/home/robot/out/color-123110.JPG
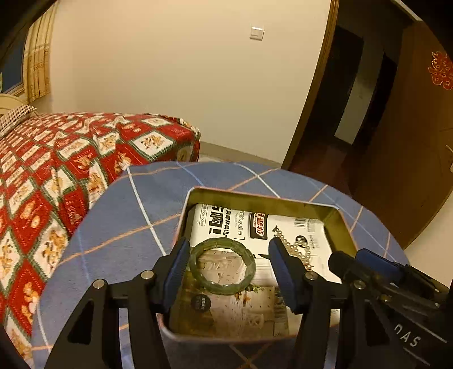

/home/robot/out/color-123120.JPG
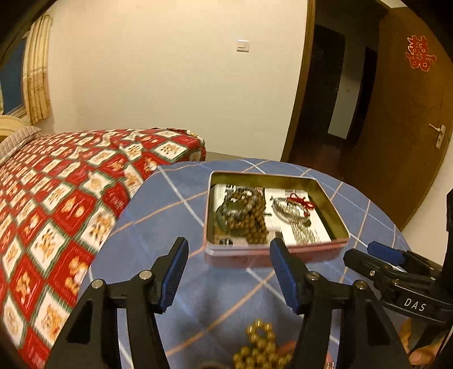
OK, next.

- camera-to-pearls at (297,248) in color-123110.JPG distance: 20 cm.
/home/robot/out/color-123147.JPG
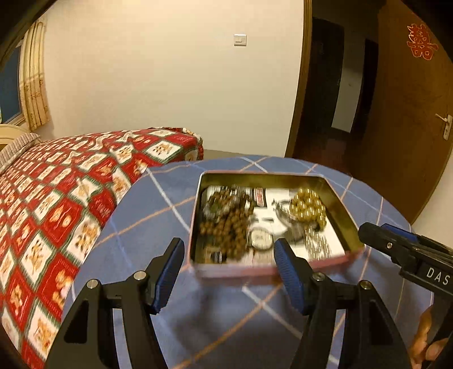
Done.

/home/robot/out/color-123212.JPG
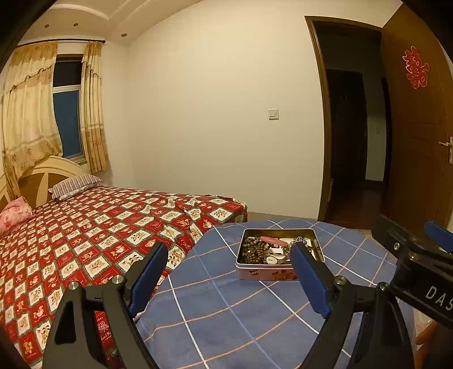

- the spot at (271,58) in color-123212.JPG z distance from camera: 116 cm.
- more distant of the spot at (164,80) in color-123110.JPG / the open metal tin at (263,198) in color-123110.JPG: The spot at (164,80) in color-123110.JPG.
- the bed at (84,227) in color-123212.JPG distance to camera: 63 cm.
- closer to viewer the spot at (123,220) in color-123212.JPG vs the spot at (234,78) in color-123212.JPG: The spot at (123,220) in color-123212.JPG.
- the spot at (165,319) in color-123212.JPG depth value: 25 cm.
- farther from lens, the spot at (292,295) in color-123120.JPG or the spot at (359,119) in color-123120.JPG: The spot at (359,119) in color-123120.JPG.
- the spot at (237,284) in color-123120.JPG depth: 19 cm.
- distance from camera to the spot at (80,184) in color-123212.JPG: 129 cm.
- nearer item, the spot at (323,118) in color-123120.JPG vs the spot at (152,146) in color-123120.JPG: The spot at (152,146) in color-123120.JPG.
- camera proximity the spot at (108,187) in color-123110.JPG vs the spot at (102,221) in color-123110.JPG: The spot at (102,221) in color-123110.JPG.
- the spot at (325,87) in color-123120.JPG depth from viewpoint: 214 cm.
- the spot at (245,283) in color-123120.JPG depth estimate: 19 cm.
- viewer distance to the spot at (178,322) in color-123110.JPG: 12 cm.
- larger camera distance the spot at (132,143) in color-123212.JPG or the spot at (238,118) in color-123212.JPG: The spot at (132,143) in color-123212.JPG.
